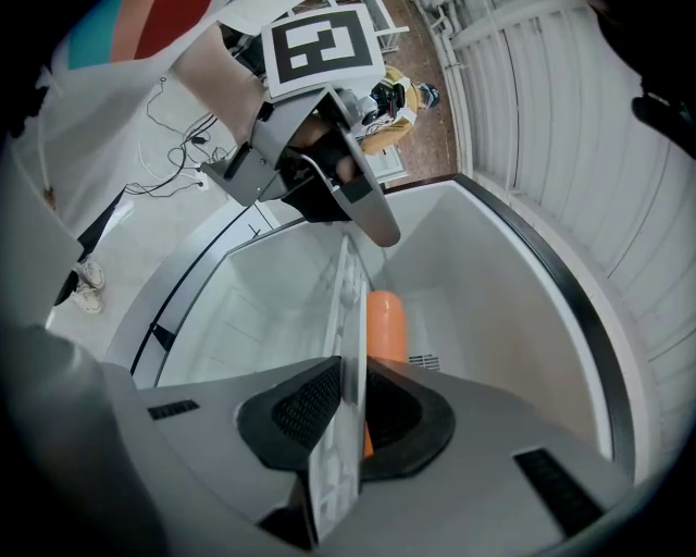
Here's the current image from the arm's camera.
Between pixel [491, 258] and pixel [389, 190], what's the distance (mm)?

Around 146 mm.

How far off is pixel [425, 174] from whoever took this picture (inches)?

Close to 92.9 in.

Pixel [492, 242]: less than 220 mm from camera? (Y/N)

Y.

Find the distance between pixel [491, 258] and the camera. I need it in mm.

Depth: 128 mm.

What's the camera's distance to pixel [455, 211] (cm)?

Depth: 17.7 cm.

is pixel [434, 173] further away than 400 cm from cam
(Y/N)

N.

